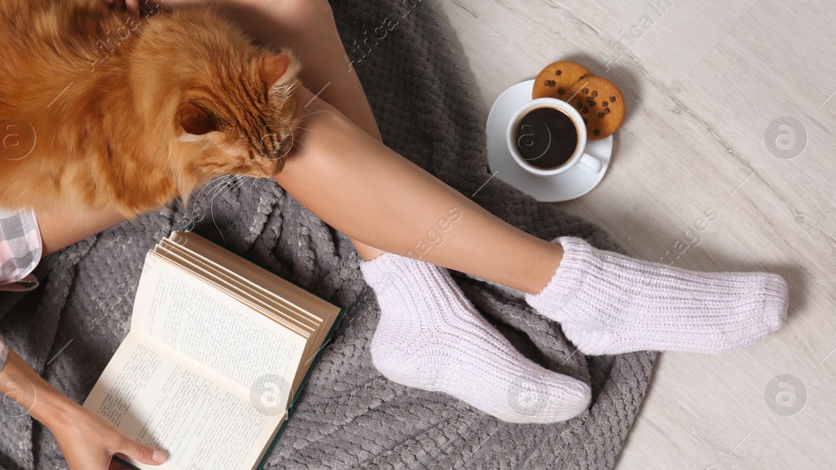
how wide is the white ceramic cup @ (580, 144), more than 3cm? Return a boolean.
true

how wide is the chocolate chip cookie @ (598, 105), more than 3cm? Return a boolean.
true

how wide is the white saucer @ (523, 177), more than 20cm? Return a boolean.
false

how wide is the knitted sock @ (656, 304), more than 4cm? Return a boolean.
true

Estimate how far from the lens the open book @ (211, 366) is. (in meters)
0.816m

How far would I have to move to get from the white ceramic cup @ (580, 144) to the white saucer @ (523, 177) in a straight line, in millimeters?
76mm

